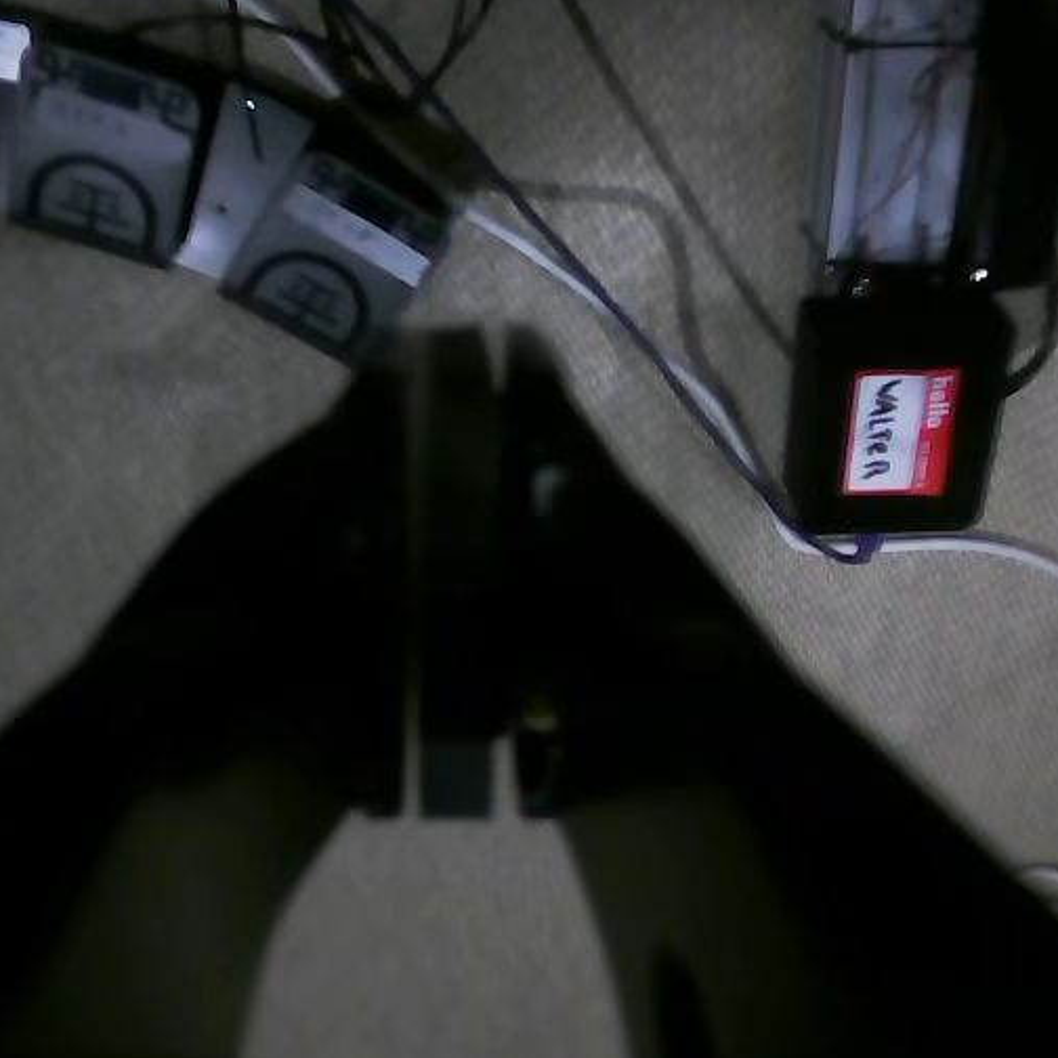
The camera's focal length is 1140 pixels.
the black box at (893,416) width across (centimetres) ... 10.4
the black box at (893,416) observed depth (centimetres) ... 58.7
